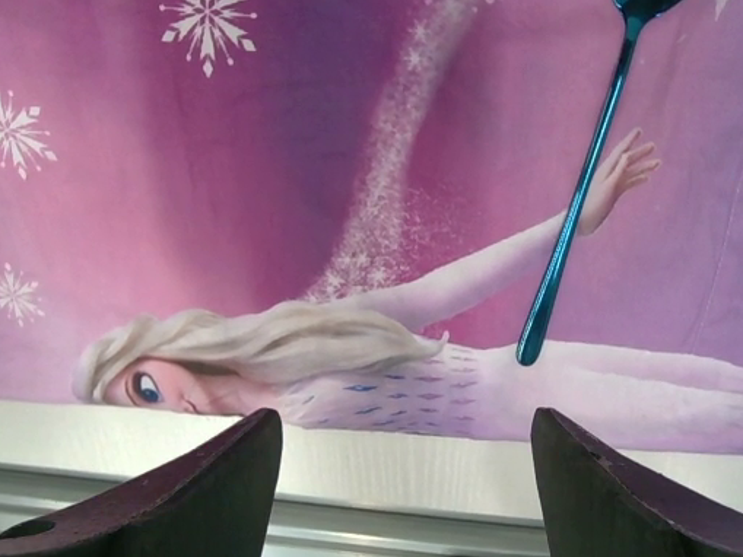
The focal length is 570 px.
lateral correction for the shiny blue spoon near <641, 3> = right
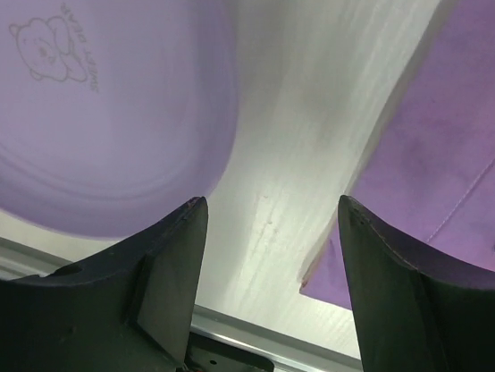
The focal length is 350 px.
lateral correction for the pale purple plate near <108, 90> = left
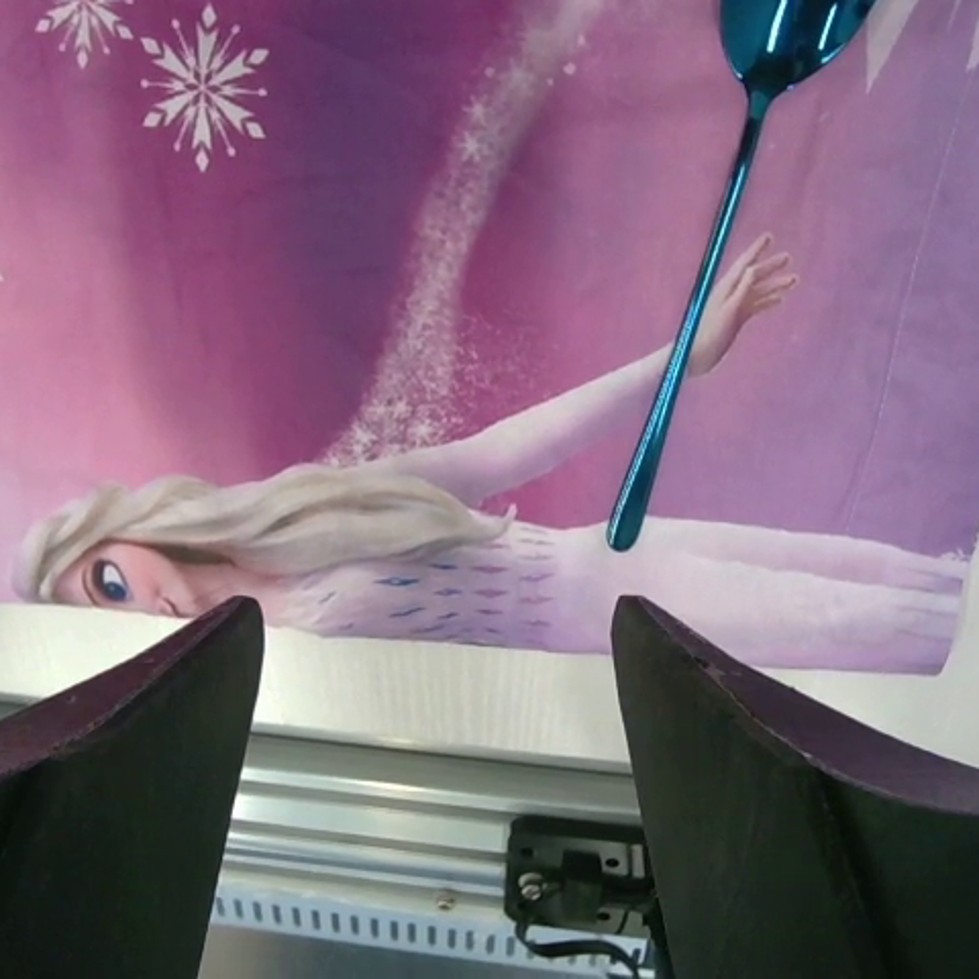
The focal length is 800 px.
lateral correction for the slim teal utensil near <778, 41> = right
